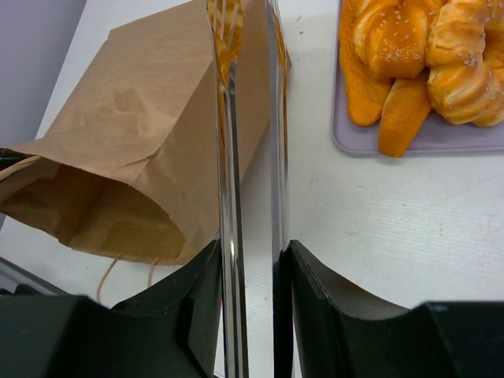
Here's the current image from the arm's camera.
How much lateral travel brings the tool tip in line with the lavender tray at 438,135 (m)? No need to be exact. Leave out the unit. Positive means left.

-0.21

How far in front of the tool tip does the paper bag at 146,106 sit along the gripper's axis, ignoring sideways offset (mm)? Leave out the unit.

134

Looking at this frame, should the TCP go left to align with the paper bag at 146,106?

Yes.

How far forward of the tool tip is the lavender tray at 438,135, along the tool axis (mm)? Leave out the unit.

194

